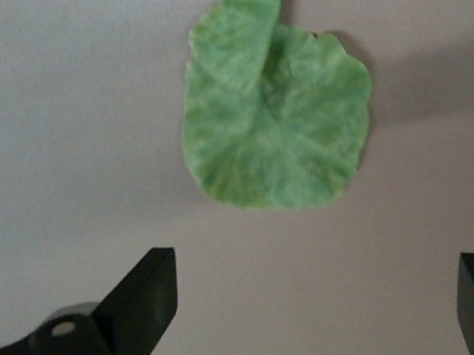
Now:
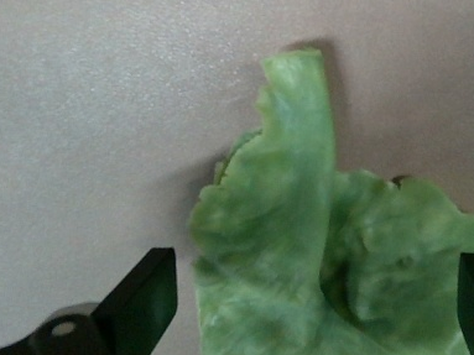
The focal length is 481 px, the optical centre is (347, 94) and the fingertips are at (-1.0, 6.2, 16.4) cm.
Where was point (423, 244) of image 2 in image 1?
[324, 75]
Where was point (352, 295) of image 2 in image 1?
[280, 103]
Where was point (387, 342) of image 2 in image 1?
[296, 136]
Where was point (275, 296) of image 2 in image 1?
[233, 93]
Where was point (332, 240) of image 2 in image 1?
[273, 66]
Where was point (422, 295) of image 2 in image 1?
[320, 109]
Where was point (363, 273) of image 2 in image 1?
[288, 90]
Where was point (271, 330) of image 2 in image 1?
[227, 116]
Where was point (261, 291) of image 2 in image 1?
[225, 91]
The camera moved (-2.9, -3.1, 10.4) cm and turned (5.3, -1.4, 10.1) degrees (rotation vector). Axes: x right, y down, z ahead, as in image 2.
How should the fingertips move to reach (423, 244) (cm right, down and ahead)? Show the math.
Match in image 1: (324, 75)
Lens distortion: small
With the camera's turn undone = (324, 75) rotated by (-5.3, 1.4, -10.1) degrees = (337, 123)
Disparity in y = 123 − 244 = -121 px
Pixels from centre = 123 − 94 = 29 px
Depth = (focal length × move down − pixels from centre × move ahead) ÷ disparity = (481 × (-3.1) − 29 × 10.4) ÷ (-121) = (-1491.1 − 301.6) ÷ (-121) = -1792.7 ÷ (-121) = 14.8 cm
Right of the camera = (x − centre x) × depth ÷ focal length = (423 − 347) × 14.8 ÷ 481 = 2.3 cm
Down from the camera = (y − centre y) × depth ÷ focal length = (244 − 94) × 14.8 ÷ 481 = 4.6 cm
Offset = (right, down, depth) − fingertips = (2.3, 4.6, 14.8) − (-1.0, 6.2, 16.4) = (3.3, -1.6, -1.6) cm
Between the fingers? maybe
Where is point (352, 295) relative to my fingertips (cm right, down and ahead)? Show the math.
Match in image 1: (280, 103)
Lens distortion: small
With the camera's turn undone = (280, 103) rotated by (-5.3, 1.4, -10.1) degrees = (298, 158)
Disparity in y = 158 − 295 = -137 px
Pixels from centre = 158 − 94 = 64 px
Depth = (focal length × move down − pixels from centre × move ahead) ÷ disparity = (481 × (-3.1) − 64 × 10.4) ÷ (-137) = (-1491.1 − 665.6) ÷ (-137) = -2156.7 ÷ (-137) = 15.7 cm
Right of the camera = (x − centre x) × depth ÷ focal length = (352 − 347) × 15.7 ÷ 481 = 0.2 cm
Down from the camera = (y − centre y) × depth ÷ focal length = (295 − 94) × 15.7 ÷ 481 = 6.6 cm
Offset = (right, down, depth) − fingertips = (0.2, 6.6, 15.7) − (-1.0, 6.2, 16.4) = (1.2, 0.4, -0.7) cm
Between the fingers? yes
